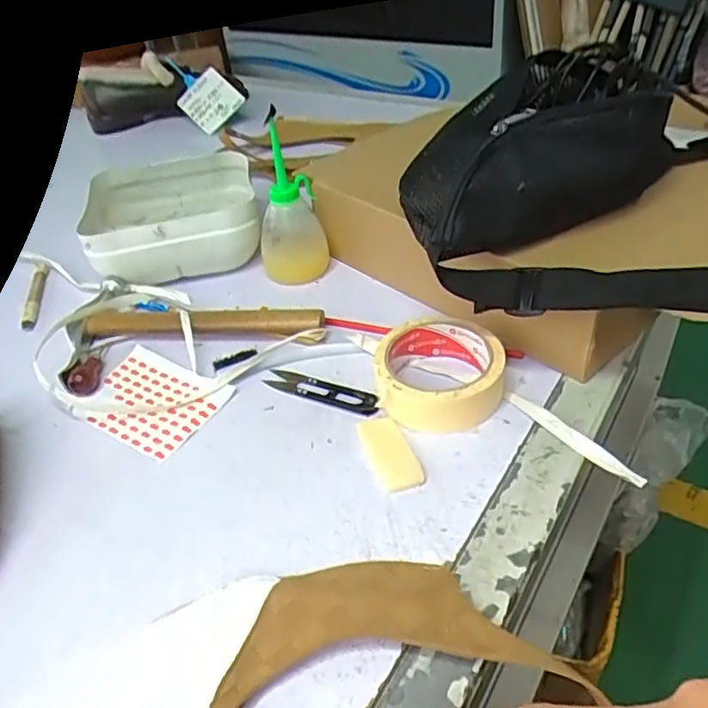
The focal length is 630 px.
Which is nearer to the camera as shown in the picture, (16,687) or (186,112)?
(16,687)

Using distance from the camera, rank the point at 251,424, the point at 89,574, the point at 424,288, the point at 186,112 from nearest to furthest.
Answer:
the point at 89,574
the point at 251,424
the point at 424,288
the point at 186,112

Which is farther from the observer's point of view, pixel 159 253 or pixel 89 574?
pixel 159 253

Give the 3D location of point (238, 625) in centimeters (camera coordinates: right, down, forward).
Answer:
(-6.4, 15.0, 34.6)

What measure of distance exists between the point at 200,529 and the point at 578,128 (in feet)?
1.255

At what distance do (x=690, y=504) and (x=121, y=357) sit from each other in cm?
115.7

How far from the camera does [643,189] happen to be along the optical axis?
521 millimetres

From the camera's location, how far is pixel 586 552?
2.695 ft

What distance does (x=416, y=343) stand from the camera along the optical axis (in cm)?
51.1

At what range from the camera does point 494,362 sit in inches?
18.21

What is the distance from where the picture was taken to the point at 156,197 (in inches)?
29.20

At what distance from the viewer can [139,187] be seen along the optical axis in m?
0.734

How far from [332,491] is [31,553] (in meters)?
0.201

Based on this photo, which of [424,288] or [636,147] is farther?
[424,288]

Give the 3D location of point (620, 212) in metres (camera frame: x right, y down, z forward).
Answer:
(0.215, -0.114, 0.507)

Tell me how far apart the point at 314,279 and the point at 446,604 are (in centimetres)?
36.2

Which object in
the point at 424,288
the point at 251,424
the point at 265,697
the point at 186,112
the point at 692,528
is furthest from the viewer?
the point at 692,528

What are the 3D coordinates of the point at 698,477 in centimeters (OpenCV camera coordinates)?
(80.4, 28.8, 146.6)

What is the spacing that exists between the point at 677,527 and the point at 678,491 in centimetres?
7.9

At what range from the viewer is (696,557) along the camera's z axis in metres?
1.197

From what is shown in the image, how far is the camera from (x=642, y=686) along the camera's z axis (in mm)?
1121

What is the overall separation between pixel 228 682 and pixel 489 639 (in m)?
0.137

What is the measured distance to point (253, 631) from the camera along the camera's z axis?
34.2 centimetres
